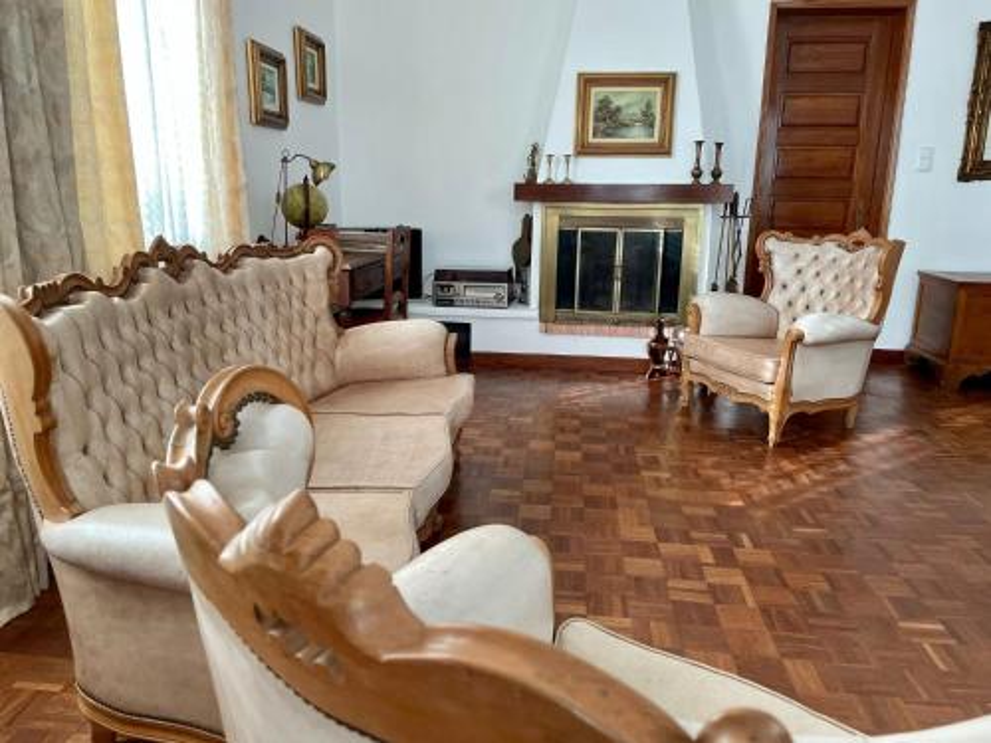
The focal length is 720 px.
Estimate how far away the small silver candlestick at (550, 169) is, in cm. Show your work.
Endpoints: (549, 153), (548, 183)
True span: about 19.2 cm
Span in pixels = sqrt((549 - 548)^2 + (183 - 153)^2) = 30 px
Distance from the camera = focal length * true span / span in pixels = 720 * 19.2 / 30 = 460.8 cm
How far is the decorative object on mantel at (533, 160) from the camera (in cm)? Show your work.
Endpoints: (534, 142), (530, 183)
True span: about 26.6 cm
Span in pixels = sqrt((534 - 530)^2 + (183 - 142)^2) = 41 px
Distance from the camera = focal length * true span / span in pixels = 720 * 26.6 / 41 = 467.1 cm
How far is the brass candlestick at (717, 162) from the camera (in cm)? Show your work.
Endpoints: (719, 141), (715, 183)
True span: about 25.8 cm
Span in pixels = sqrt((719 - 715)^2 + (183 - 141)^2) = 42 px
Distance from the camera = focal length * true span / span in pixels = 720 * 25.8 / 42 = 442.3 cm
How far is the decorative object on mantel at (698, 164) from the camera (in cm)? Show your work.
Endpoints: (698, 139), (696, 184)
True span: about 27.3 cm
Span in pixels = sqrt((698 - 696)^2 + (184 - 139)^2) = 45 px
Distance from the camera = focal length * true span / span in pixels = 720 * 27.3 / 45 = 436.8 cm
